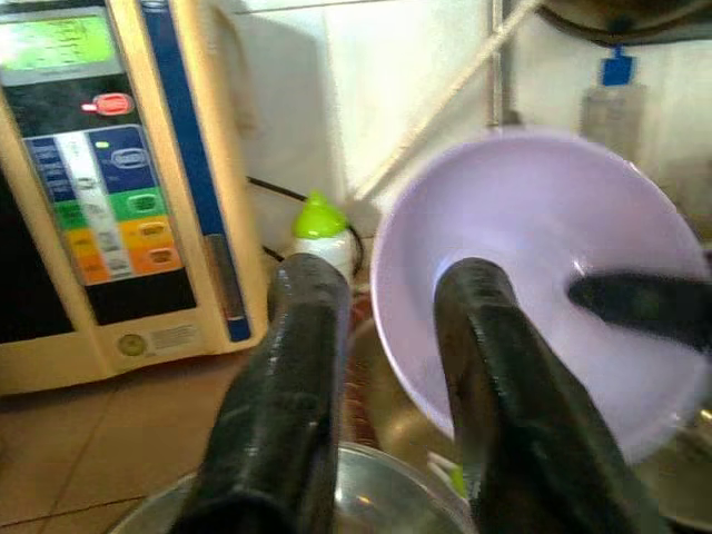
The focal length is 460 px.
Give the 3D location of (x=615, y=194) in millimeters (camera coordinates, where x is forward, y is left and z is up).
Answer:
(174, -100, 28)

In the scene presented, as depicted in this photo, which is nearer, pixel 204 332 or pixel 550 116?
pixel 204 332

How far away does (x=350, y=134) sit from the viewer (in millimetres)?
466

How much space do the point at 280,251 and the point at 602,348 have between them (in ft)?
1.170

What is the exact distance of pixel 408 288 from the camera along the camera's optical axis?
0.198 meters

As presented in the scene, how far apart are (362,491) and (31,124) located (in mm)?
284

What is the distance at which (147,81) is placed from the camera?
27.0 centimetres

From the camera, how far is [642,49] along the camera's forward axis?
505 millimetres

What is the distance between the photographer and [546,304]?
0.663ft

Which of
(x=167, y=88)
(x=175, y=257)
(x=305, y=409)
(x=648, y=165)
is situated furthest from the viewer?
(x=648, y=165)

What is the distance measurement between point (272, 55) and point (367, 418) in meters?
0.341

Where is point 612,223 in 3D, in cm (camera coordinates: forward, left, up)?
(18.2, -10.3, 1.8)

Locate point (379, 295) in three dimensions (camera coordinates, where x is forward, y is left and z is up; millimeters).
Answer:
(195, -9, -12)

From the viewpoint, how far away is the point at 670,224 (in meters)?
0.170

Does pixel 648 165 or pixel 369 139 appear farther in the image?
pixel 648 165

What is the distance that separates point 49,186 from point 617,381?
33.0cm

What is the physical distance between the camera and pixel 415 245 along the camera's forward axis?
20.0 centimetres

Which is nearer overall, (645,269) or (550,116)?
(645,269)

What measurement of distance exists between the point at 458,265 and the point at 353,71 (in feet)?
1.293

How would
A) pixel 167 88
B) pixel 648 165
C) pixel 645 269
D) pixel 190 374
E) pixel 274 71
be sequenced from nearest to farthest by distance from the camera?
pixel 645 269 → pixel 167 88 → pixel 190 374 → pixel 274 71 → pixel 648 165

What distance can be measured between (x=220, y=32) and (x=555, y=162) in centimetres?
35.7

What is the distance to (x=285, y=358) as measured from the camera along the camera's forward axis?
6.8 centimetres

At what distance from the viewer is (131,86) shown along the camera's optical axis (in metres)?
0.269
